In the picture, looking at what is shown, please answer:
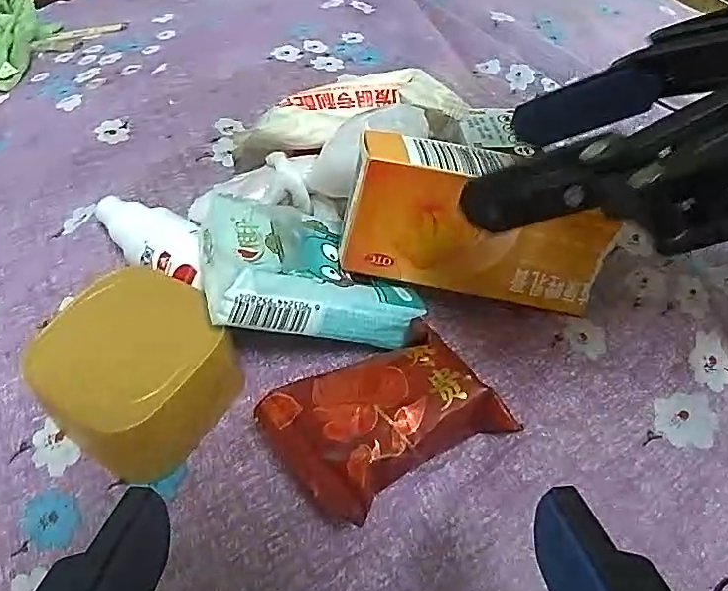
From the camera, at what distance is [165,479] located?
0.613 feet

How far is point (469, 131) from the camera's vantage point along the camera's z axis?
0.27 meters

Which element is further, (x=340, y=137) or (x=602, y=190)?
(x=340, y=137)

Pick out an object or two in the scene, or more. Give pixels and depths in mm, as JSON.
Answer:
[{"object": "yellow lid", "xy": [134, 374], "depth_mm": 180}, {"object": "red snack packet", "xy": [382, 424], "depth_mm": 167}]

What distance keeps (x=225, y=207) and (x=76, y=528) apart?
0.400 feet

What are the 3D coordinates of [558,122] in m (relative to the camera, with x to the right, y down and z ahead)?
(0.072, -0.064, 0.212)

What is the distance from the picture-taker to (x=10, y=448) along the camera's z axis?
0.19 metres

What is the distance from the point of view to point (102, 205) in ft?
0.88

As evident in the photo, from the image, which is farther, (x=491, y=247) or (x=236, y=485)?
(x=491, y=247)

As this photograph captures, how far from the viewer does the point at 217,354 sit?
18.9 cm

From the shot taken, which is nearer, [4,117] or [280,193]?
[280,193]

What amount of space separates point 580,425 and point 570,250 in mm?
65

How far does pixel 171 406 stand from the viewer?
0.18 m

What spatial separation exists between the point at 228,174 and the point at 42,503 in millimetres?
195

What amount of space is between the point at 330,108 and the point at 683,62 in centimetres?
15.4

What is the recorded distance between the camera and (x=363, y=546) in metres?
0.17

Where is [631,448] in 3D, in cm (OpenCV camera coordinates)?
(9.2, 5.1, 19.0)

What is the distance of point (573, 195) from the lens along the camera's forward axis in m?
0.15
